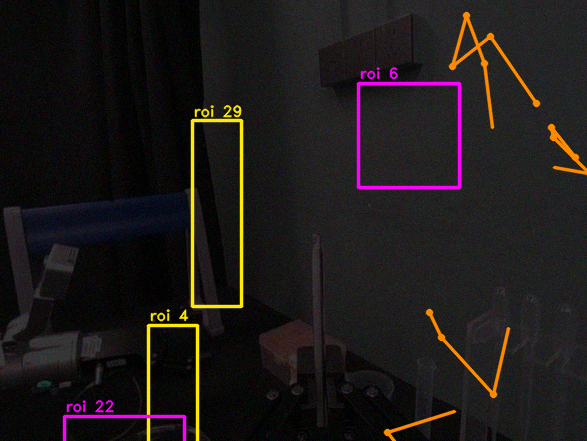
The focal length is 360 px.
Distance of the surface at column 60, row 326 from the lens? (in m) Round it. 1.16m
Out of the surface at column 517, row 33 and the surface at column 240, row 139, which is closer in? The surface at column 517, row 33
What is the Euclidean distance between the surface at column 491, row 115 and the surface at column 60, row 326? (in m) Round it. 1.34m
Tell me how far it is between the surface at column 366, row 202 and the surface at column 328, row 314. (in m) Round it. 0.39m
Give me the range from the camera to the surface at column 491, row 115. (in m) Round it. 0.62m
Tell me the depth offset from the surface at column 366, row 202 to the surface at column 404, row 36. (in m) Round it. -0.20m
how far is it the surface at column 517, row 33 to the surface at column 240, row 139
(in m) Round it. 0.92m
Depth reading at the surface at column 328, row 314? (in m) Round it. 1.08m
